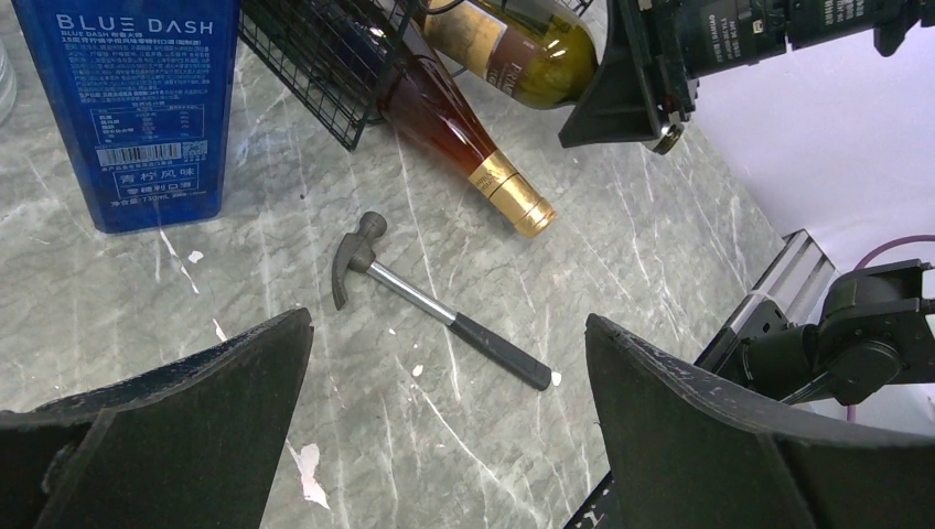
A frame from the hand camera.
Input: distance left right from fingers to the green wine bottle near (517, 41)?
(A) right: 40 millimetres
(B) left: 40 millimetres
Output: A
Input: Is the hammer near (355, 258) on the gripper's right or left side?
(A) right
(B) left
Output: B
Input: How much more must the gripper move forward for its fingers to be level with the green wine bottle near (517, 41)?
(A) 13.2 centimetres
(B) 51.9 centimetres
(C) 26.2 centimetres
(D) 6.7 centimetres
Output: C
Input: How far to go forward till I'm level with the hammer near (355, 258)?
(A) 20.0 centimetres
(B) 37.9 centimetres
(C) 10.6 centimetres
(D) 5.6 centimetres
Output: C
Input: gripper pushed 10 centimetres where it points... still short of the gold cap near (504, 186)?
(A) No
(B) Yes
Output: B
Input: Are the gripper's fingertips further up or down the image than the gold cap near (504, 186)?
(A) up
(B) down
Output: B
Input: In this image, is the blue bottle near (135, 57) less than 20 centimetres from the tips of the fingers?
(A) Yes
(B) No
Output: A
